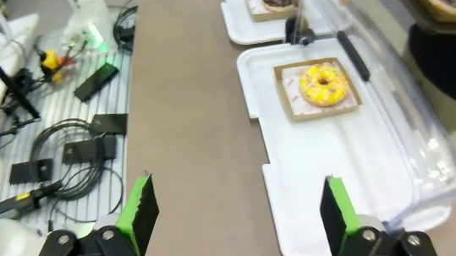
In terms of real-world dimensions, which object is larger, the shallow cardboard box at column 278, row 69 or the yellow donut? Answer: shallow cardboard box
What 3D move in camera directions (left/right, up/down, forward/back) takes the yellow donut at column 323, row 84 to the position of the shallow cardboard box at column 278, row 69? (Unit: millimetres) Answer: left 87 / up 32 / forward 26
